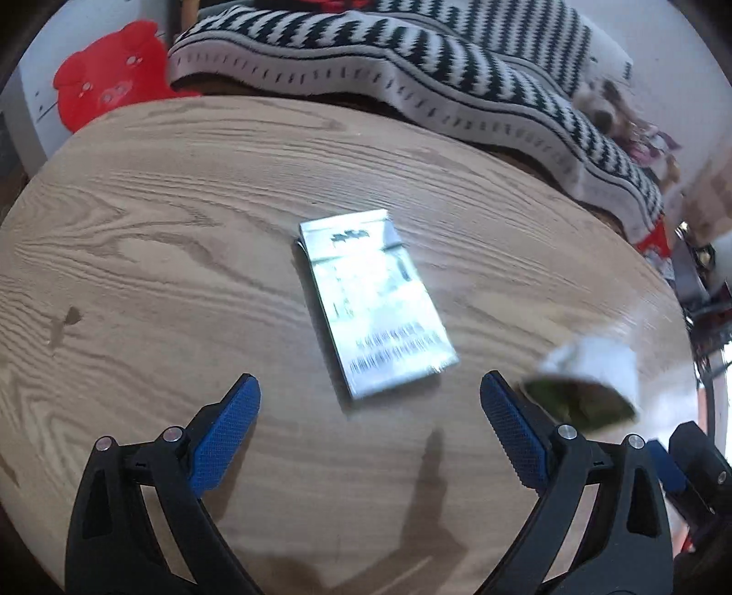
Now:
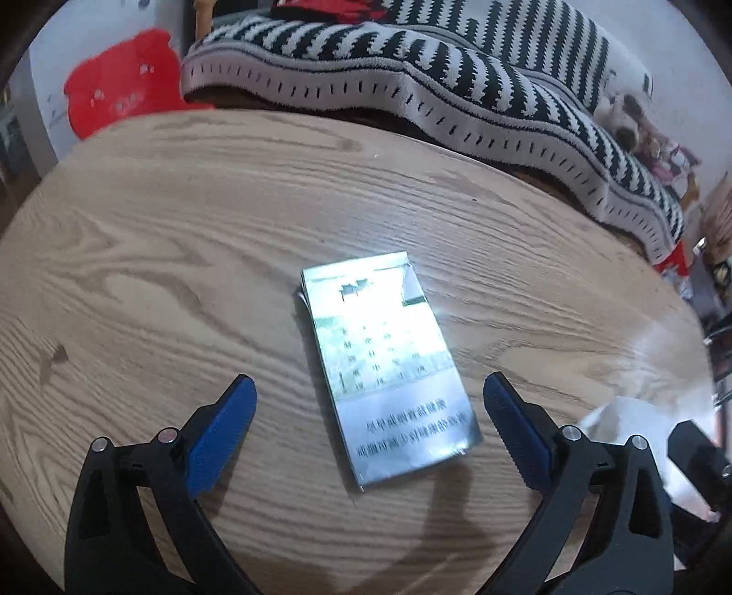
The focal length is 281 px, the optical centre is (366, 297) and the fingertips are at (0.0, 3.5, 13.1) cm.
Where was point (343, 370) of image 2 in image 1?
[336, 299]
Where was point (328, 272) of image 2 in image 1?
[321, 224]
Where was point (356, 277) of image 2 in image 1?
[345, 228]
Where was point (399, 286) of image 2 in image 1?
[380, 237]
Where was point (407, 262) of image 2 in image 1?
[387, 217]
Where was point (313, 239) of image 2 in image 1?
[305, 201]
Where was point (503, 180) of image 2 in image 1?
[474, 155]
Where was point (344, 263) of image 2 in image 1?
[334, 218]
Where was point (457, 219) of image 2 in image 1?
[429, 186]
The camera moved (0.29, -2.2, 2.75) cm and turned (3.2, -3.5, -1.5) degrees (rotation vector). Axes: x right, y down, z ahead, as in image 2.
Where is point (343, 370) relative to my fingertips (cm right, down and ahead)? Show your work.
Match in image 1: (336, 299)
Lens distortion: small
Corrected for the turn = (336, 299) rotated by (-3.2, 3.5, 1.5) degrees = (353, 314)
Disparity in y = 314 - 370 = -56 px
Pixels from centre = 314 - 297 = 17 px
Depth = (focal length × move down - pixels from centre × move ahead) / disparity = (281 × (-2.2) - 17 × 2.75) / (-56) = (-618.2 - 46.75) / (-56) = -664.95 / (-56) = 11.9 cm
Right of the camera = (x - centre x) × depth / focal length = (343 - 366) × 11.9 / 281 = -1.0 cm
Down from the camera = (y - centre y) × depth / focal length = (370 - 297) × 11.9 / 281 = 3.1 cm
From the fingertips = (right, down, depth) - fingertips = (-1.0, 3.1, 11.9) - (0.0, 3.5, 13.1) = (-1.0, -0.4, -1.2) cm
Between the fingers? yes
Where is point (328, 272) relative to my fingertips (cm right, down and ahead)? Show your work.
Match in image 1: (321, 224)
Lens distortion: small
Corrected for the turn = (321, 224) rotated by (-3.2, 3.5, 1.5) degrees = (341, 240)
Disparity in y = 240 - 272 = -32 px
Pixels from centre = 240 - 297 = -57 px
Depth = (focal length × move down - pixels from centre × move ahead) / disparity = (281 × (-2.2) - (-57) × 2.75) / (-32) = (-618.2 - (-156.75)) / (-32) = -461.45 / (-32) = 14.4 cm
Right of the camera = (x - centre x) × depth / focal length = (328 - 366) × 14.4 / 281 = -1.9 cm
Down from the camera = (y - centre y) × depth / focal length = (272 - 297) × 14.4 / 281 = -1.3 cm
From the fingertips = (right, down, depth) - fingertips = (-1.9, -1.3, 14.4) - (0.0, 3.5, 13.1) = (-1.9, -4.8, 1.3) cm
Between the fingers? no
